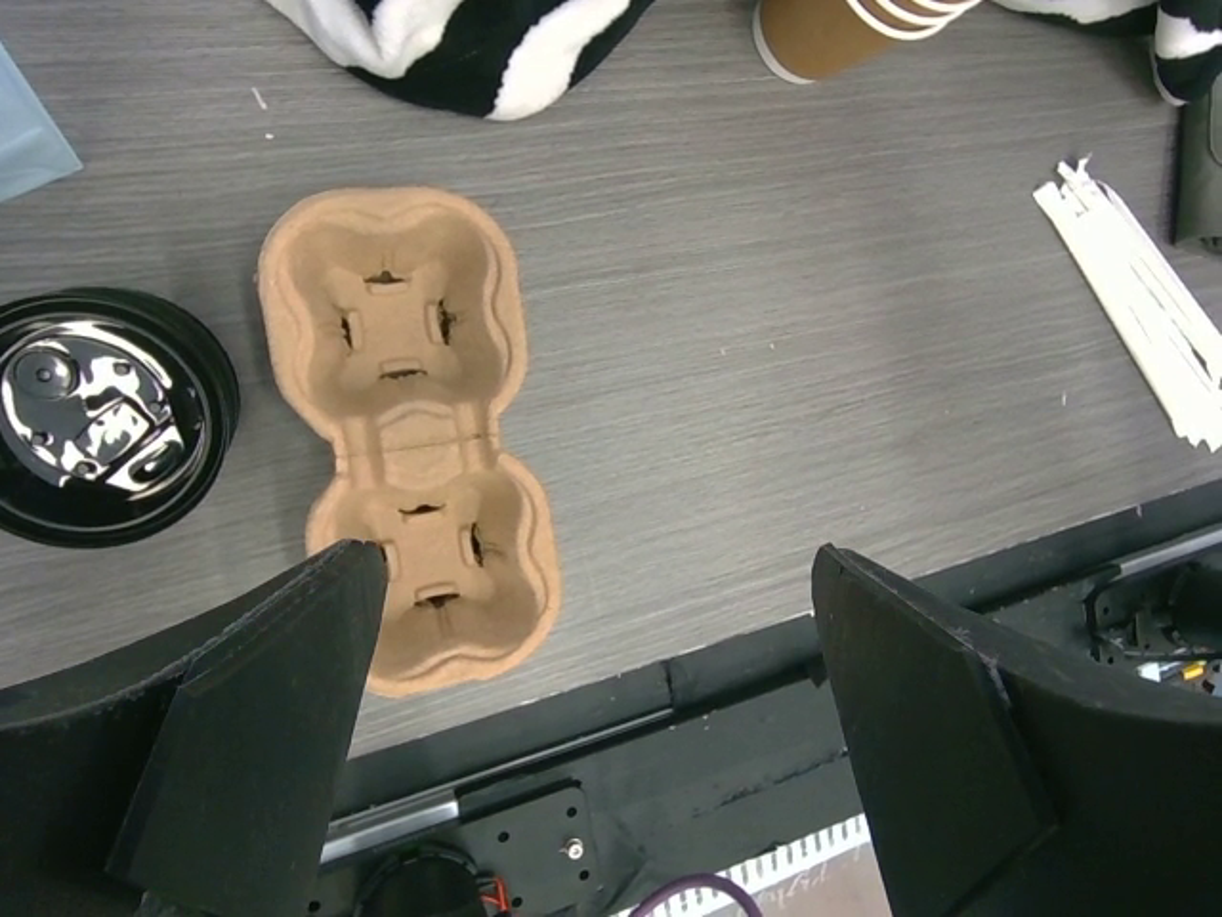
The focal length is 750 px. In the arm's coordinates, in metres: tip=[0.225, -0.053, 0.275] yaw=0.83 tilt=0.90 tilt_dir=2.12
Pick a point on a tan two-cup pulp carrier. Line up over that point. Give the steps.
Tan two-cup pulp carrier: pixel (388, 285)
Where the gripper would land: (453, 490)
Error right in the image ≈ -0.026 m
Error up in the image ≈ 0.094 m
Image right, in the arm's axes = (cos(yaw), sin(yaw)) = (cos(0.83), sin(0.83)) = (0.675, 0.738)
Image up, in the arm's axes = (-sin(yaw), cos(yaw)) = (-0.738, 0.675)
Move = error right · image right + error up · image up = -0.026 · (0.675, 0.738) + 0.094 · (-0.738, 0.675) = (-0.087, 0.044) m
Target = tip + move = (0.225, -0.053) + (-0.087, 0.044) = (0.138, -0.009) m
Distance to move = √((-0.087)² + 0.044²) = 0.097 m
Already lined up (within 0.02 m)? 0.097 ≥ 0.02, so no
